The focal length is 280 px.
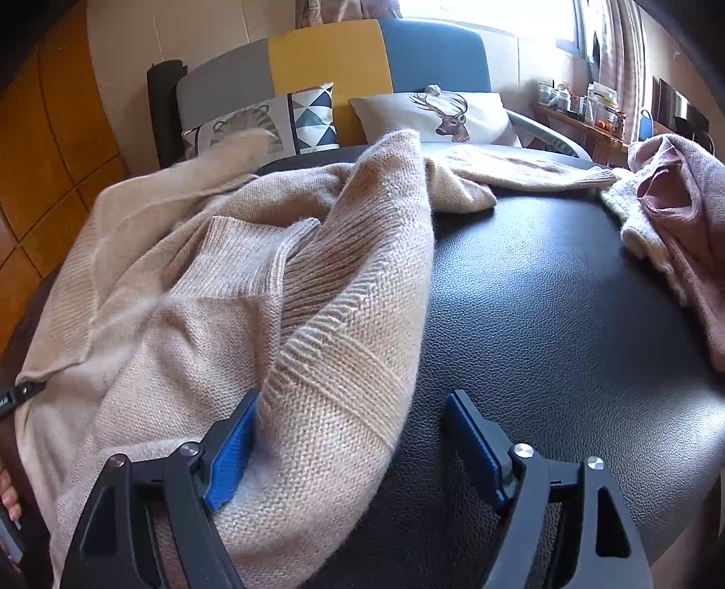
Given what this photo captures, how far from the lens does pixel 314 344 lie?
8.0 centimetres

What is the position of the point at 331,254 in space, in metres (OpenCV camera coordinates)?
(-0.012, -0.026, 0.120)

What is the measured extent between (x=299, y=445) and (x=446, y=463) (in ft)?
0.190

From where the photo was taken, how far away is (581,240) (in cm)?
15.7

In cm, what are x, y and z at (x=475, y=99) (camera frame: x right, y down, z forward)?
(37.7, -68.6, 62.6)

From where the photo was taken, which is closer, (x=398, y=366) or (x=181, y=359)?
(x=398, y=366)

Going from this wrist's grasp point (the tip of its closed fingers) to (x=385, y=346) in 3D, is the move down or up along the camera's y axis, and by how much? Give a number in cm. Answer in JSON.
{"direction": "up", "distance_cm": 2.6}

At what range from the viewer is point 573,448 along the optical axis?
7.8 cm

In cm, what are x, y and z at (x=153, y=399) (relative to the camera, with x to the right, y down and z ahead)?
(-9.9, 4.2, 10.2)

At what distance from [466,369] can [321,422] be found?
0.072m

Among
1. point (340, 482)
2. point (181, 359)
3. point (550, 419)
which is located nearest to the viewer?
point (340, 482)

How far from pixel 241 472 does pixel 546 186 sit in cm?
31.2

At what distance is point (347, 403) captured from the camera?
7.6cm

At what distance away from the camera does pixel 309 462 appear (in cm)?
6.8

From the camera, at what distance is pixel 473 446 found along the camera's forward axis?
7.6 centimetres

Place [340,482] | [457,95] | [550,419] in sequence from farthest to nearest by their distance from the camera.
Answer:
[457,95]
[550,419]
[340,482]

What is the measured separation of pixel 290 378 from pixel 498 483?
67 millimetres

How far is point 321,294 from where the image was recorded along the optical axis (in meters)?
0.117

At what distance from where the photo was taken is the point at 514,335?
0.121m

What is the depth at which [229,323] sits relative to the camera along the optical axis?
12.4 cm

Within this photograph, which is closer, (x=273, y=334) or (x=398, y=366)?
(x=398, y=366)

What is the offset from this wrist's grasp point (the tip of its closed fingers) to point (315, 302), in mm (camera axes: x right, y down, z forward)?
(-19, -41, -13)

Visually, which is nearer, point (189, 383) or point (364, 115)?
point (189, 383)

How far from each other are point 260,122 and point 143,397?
83.9 cm

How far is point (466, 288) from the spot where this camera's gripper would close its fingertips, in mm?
79

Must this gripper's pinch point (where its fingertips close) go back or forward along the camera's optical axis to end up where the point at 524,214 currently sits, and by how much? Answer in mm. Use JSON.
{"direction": "forward", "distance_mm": 55}

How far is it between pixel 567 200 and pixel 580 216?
29 mm
